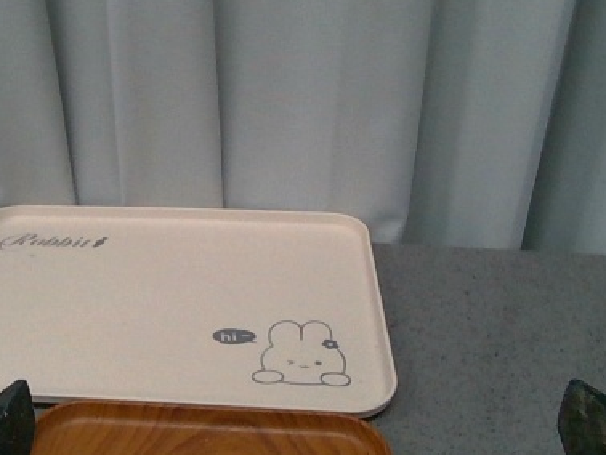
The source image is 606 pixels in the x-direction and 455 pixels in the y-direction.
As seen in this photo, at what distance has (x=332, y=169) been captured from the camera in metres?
0.599

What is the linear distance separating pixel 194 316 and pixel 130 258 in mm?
101

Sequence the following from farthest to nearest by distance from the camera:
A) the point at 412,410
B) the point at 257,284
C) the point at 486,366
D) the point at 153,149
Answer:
the point at 153,149, the point at 257,284, the point at 486,366, the point at 412,410

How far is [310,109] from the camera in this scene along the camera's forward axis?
1.874ft

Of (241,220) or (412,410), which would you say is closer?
(412,410)

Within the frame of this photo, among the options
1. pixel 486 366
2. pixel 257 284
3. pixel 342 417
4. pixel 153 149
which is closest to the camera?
pixel 342 417

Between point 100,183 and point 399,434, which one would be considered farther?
point 100,183

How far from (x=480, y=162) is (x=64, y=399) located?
0.408 m

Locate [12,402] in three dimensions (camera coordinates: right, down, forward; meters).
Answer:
(-0.041, 0.025, 0.086)

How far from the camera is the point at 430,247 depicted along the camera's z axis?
1.989 ft

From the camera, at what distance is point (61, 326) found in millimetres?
477

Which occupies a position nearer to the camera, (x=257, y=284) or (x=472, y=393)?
(x=472, y=393)

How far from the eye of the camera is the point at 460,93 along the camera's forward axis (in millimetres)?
573

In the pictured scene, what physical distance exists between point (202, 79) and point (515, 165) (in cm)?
28.7

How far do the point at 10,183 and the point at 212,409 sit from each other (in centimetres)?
34.3

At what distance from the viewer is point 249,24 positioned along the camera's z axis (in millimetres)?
538

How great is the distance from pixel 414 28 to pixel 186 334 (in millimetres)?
306

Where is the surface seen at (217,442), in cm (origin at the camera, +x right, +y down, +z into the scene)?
(-5.2, 13.2, 38.2)

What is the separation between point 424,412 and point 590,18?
357 millimetres

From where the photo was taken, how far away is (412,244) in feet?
1.988

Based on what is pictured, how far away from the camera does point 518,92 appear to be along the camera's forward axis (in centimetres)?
56.1

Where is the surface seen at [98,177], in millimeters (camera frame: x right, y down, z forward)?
(-200, -50, 610)

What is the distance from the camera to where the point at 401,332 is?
0.494 metres
